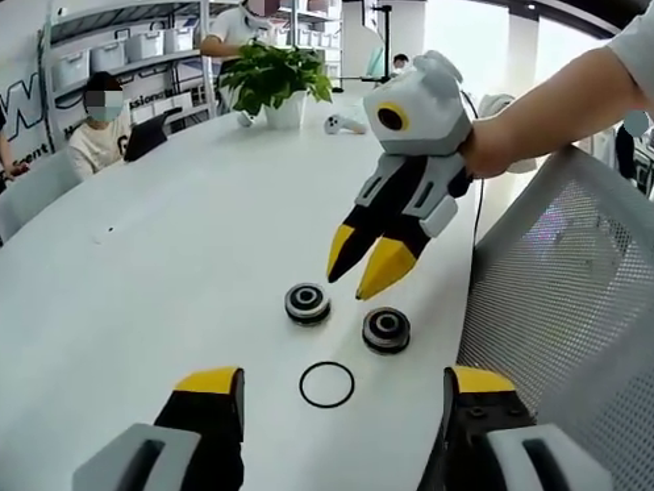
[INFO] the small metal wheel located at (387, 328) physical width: 4.0cm
